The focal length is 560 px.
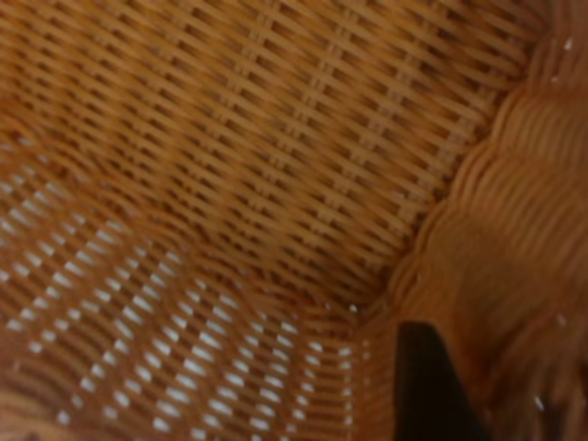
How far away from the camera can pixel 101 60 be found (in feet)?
0.641

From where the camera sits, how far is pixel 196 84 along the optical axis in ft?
0.619

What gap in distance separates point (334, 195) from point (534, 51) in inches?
2.85

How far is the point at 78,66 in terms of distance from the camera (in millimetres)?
198

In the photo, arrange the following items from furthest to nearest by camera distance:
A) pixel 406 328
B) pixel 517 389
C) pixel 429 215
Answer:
pixel 429 215
pixel 406 328
pixel 517 389

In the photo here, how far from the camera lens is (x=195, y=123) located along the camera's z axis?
0.193m

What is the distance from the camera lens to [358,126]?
7.07 inches

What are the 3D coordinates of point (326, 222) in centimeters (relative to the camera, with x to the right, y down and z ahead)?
(1.3, -0.1, 18.8)

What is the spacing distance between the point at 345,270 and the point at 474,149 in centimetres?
5.7

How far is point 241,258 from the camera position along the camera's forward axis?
19.5cm

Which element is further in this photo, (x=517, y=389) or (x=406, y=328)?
(x=406, y=328)

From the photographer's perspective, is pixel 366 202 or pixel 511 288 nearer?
pixel 511 288

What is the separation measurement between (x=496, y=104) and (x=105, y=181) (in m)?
0.133

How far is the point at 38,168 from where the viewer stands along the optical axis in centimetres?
19.3

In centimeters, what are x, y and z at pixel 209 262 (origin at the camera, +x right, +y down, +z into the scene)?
(-2.7, 1.3, 19.2)

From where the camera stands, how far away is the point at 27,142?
200 mm

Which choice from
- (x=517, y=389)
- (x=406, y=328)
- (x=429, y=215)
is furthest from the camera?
(x=429, y=215)

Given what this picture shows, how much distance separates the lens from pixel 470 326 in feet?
0.410

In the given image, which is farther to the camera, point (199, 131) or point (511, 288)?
point (199, 131)

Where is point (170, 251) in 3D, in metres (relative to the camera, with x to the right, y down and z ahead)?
(-0.040, 0.009, 0.189)

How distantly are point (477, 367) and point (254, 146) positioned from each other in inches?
4.15

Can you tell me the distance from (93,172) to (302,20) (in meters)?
0.090
